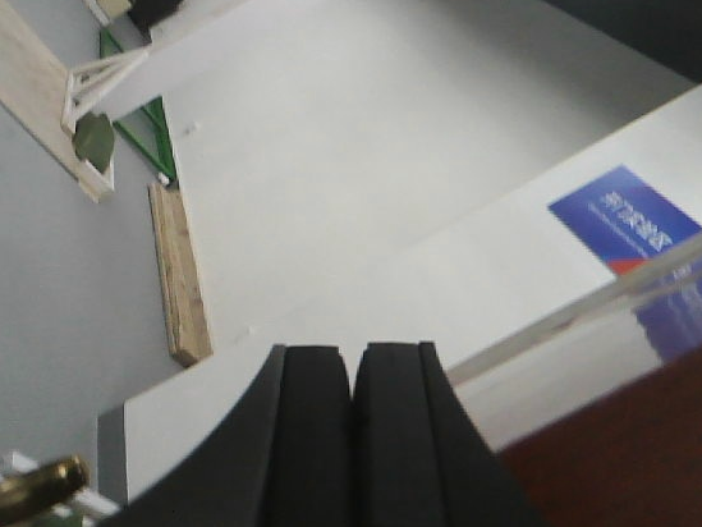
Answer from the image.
How far is point (414, 296) from me, looking through this camera?
1. 2.19 m 2. 4.47 m
Answer: 1. 2.19 m
camera to the blue sign at pixel (623, 219) distance pls
1. 1.14 m 2. 2.09 m
Answer: 2. 2.09 m
Could you estimate how far point (657, 159) is from the camera?
1. 5.88 m 2. 2.20 m 3. 3.60 m
Answer: 2. 2.20 m
distance from camera to point (51, 264)?
1. 1.62 m 2. 0.44 m 3. 0.84 m 4. 3.12 m
Answer: 4. 3.12 m
Give me the direct distance from point (683, 111) to the blue sign at pixel (623, 219).
1. 0.54 m 2. 0.15 m 3. 0.28 m
Answer: 1. 0.54 m
Please tell me the depth of point (683, 111) as seen from the camera.
1. 2.28 m 2. 4.27 m
Answer: 1. 2.28 m
